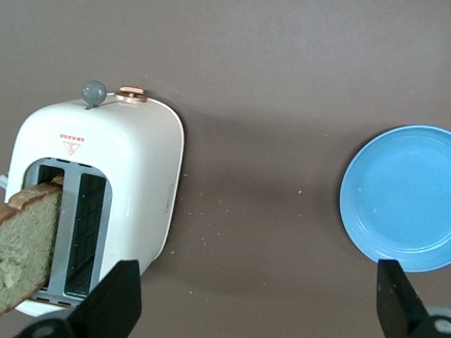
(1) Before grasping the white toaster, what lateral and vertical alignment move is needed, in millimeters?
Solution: left: 152 mm, then up: 11 mm
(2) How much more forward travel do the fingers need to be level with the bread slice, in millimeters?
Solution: 172 mm
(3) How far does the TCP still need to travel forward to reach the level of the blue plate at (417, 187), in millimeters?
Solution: 370 mm
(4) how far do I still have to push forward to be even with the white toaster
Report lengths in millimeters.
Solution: 216 mm
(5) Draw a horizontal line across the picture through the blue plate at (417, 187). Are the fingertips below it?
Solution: yes
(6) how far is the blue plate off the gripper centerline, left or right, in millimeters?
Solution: right: 187 mm
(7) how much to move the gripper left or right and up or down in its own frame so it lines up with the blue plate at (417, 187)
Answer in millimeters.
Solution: right: 187 mm, then down: 66 mm
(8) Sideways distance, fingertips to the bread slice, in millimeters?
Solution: left: 228 mm
